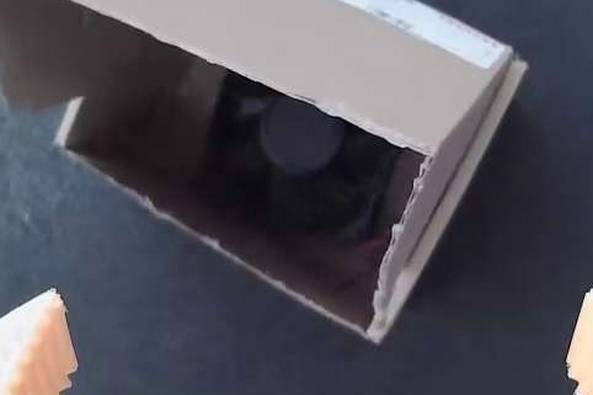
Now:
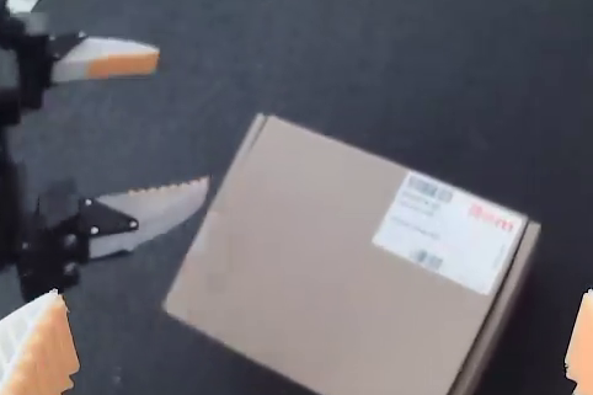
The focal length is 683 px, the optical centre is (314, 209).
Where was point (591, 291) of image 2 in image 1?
[581, 142]
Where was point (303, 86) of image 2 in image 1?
out of view
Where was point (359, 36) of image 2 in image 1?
out of view
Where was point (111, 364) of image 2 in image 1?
[20, 201]
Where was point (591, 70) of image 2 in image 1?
out of view
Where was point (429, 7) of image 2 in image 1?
out of view
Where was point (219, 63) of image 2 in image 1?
out of view
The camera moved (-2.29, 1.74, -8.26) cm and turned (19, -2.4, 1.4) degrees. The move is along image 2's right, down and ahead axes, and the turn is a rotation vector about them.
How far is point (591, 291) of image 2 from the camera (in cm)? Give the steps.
In image 1: (581, 142)
Lens distortion: too large to triangulate
Depth ~ 40.4 cm
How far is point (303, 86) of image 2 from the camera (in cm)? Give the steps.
In image 1: out of view, so can't triangulate
Depth ~ 50.6 cm
